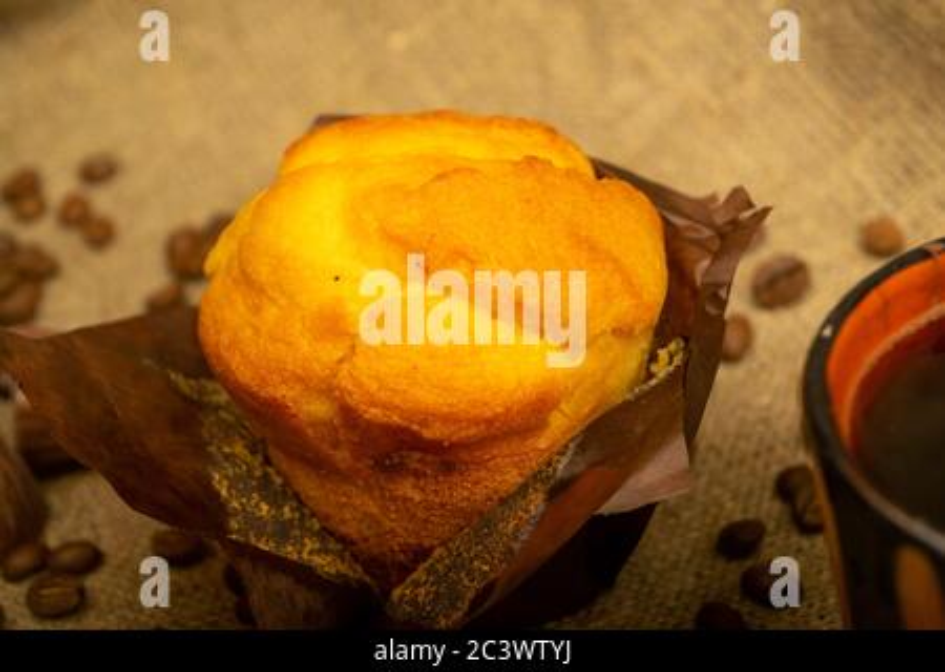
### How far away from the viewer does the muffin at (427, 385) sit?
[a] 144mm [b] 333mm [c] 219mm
b

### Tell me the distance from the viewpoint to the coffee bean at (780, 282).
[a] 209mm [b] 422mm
b

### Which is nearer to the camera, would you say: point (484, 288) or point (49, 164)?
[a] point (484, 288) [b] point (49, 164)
a

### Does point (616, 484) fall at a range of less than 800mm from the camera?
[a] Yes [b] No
a

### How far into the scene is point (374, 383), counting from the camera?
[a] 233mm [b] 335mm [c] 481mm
b

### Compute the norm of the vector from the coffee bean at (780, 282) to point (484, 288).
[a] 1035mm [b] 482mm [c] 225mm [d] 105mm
d

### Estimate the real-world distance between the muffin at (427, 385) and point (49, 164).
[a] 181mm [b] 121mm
a

